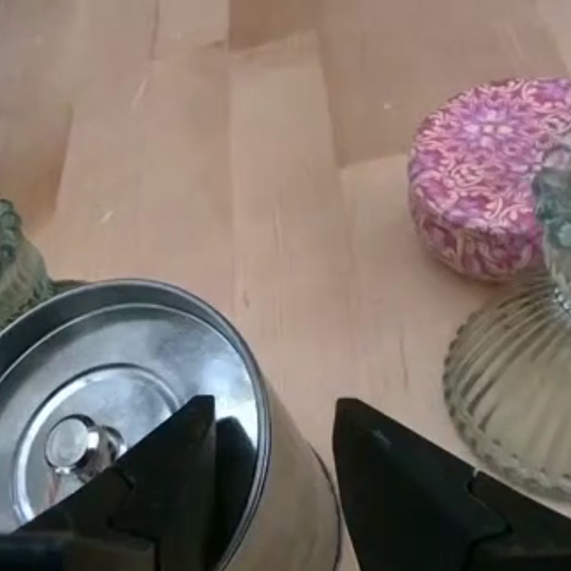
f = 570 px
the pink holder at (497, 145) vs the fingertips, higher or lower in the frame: Higher
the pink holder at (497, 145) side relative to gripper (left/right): Right
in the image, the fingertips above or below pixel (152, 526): Above
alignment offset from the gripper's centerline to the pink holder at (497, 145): Right by 69 mm, up by 48 mm
